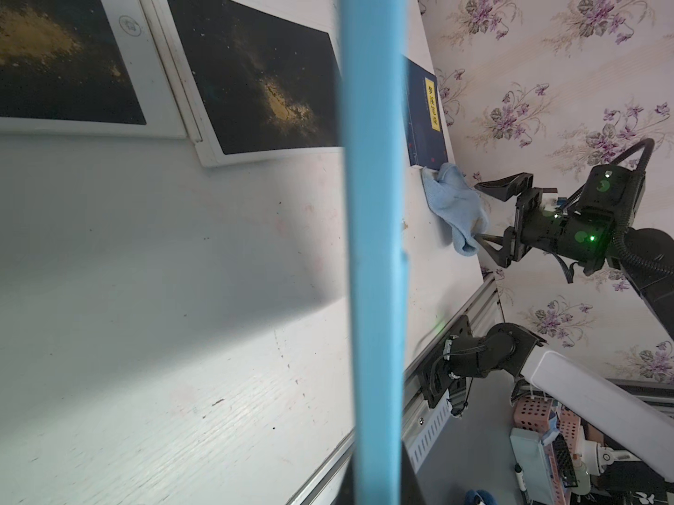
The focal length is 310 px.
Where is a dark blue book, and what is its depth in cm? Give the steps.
Pixel: (428, 154)
Edge pixels: (417, 65), (429, 168)
Size in pixels = √((429 − 417)² + (168 − 65)²) = 104 px
True size ≈ 18.7 cm
Distance from the camera = focal length × true size ÷ size in pixels = 310 × 18.7 ÷ 104 = 55.7 cm
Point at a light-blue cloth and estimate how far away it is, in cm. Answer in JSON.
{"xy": [453, 201], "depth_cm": 60.1}
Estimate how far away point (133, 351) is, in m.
0.221
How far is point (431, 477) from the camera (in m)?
0.484
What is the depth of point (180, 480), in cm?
23.4
